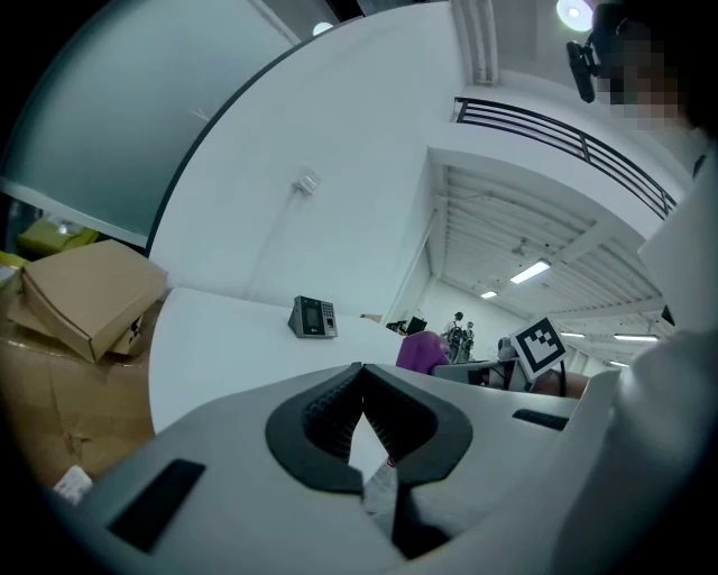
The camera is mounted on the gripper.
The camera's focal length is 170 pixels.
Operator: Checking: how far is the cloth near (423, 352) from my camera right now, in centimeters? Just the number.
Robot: 25
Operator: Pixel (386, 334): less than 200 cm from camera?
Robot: Yes
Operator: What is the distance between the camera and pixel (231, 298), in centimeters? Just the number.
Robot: 49
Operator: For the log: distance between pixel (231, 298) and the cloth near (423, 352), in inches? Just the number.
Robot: 23
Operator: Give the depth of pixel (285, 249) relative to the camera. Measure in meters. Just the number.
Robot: 0.66
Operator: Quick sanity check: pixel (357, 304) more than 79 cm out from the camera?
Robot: Yes
